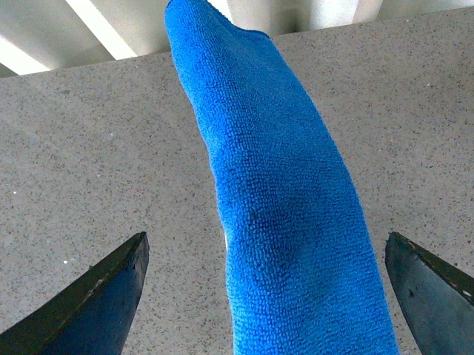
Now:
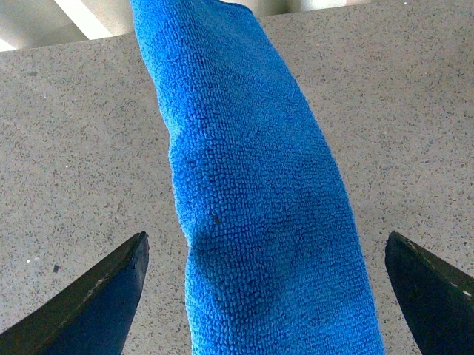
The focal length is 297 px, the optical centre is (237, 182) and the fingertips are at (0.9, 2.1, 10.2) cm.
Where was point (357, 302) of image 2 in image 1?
[368, 286]
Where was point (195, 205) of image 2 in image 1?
[235, 204]
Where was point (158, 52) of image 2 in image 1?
[197, 80]
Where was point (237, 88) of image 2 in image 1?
[263, 108]
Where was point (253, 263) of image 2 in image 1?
[284, 250]
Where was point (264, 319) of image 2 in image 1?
[293, 295]
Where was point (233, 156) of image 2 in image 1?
[264, 164]
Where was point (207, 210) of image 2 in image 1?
[245, 208]
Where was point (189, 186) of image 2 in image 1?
[231, 189]
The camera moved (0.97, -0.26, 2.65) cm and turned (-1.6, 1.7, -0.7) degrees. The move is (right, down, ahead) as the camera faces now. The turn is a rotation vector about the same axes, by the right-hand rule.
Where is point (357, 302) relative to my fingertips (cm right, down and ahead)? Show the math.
In image 1: (368, 286)
Lens distortion: small
Corrected for the turn = (368, 286) rotated by (1.6, -1.7, 0.7) degrees = (355, 277)
Parallax in y = 277 − 302 = -25 px
Pixels from centre = 277 − 182 = 95 px
Depth = (focal length × move down − pixels from centre × move ahead) ÷ parallax = (297 × (-0.26) − 95 × 2.65) ÷ (-25) = (-77.22 − 251.75) ÷ (-25) = -328.97 ÷ (-25) = 13.2 cm
Right of the camera = (x − centre x) × depth ÷ focal length = (357 − 237) × 13.2 ÷ 297 = 5.3 cm
Down from the camera = (y − centre y) × depth ÷ focal length = (302 − 182) × 13.2 ÷ 297 = 5.3 cm
From the fingertips = (right, down, depth) − fingertips = (5.3, 5.3, 13.2) − (0.9, 2.1, 10.2) = (4.4, 3.2, 3.0) cm
If I closed now, would that point be between the fingertips? no
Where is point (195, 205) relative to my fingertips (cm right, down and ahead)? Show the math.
In image 1: (235, 204)
Lens distortion: small
Corrected for the turn = (235, 204) rotated by (1.6, -1.7, 0.7) degrees = (226, 196)
Parallax in x = 226 − 195 = 31 px
Pixels from centre = 226 − 237 = -11 px
Depth = (focal length × move right − pixels from centre × move ahead) ÷ parallax = (297 × 0.97 − (-11) × 2.65) ÷ 31 = (288.09 − (-29.15)) ÷ 31 = 317.24 ÷ 31 = 10.2 cm
Right of the camera = (x − centre x) × depth ÷ focal length = (195 − 237) × 10.2 ÷ 297 = -1.4 cm
Down from the camera = (y − centre y) × depth ÷ focal length = (205 − 182) × 10.2 ÷ 297 = 0.8 cm
From the fingertips = (right, down, depth) − fingertips = (-1.4, 0.8, 10.2) − (0.9, 2.1, 10.2) = (-2.3, -1.3, 0.0) cm
If I closed now, would that point be between the fingertips? maybe
